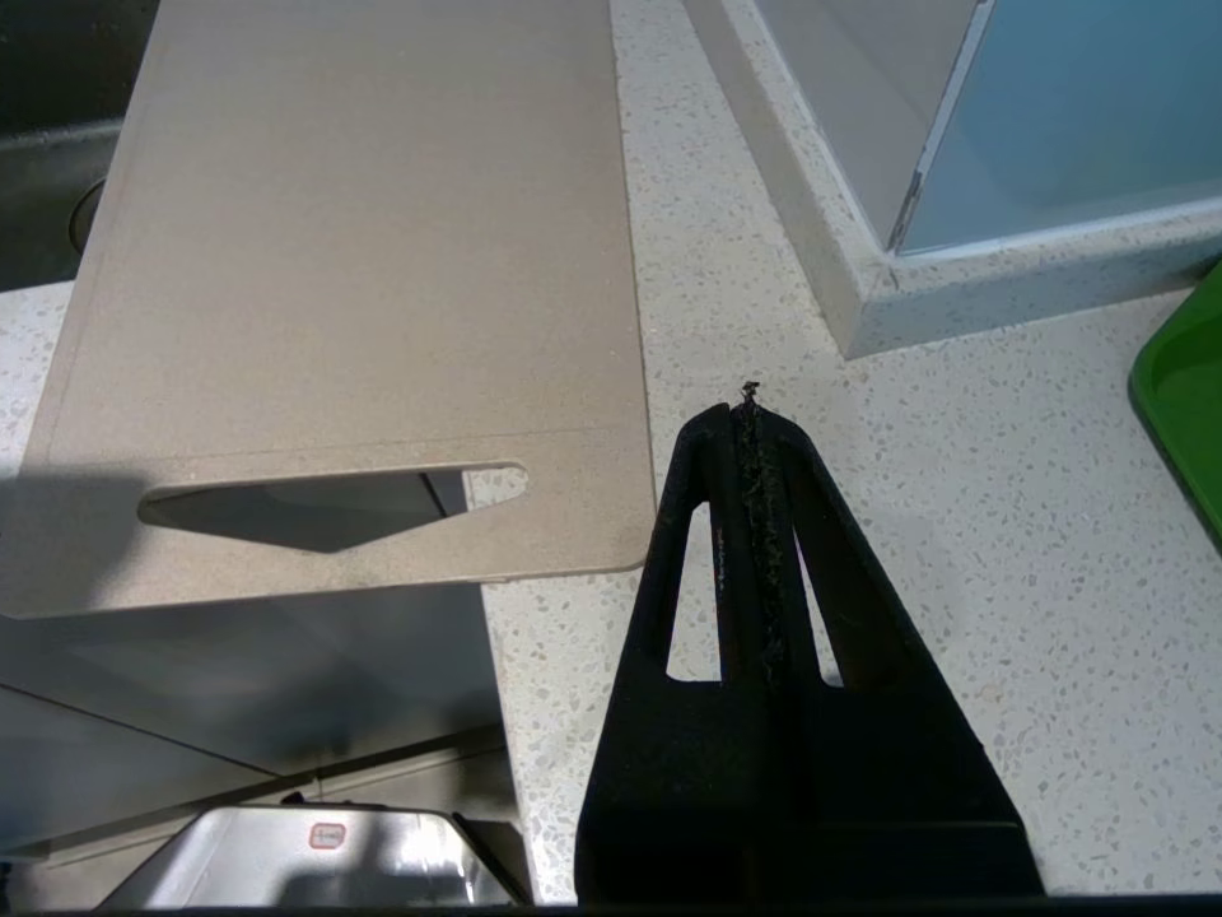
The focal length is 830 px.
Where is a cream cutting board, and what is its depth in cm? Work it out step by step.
Location: (354, 255)
Endpoints: (66, 312), (633, 266)
Span in pixels = sqrt((633 - 66)^2 + (312 - 266)^2) = 569 px
Physical span: about 25.6 cm
Distance = focal length * physical span / span in pixels = 830 * 25.6 / 569 = 37.3 cm
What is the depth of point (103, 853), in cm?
108.9
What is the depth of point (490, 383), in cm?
35.2
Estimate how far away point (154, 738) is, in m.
0.742
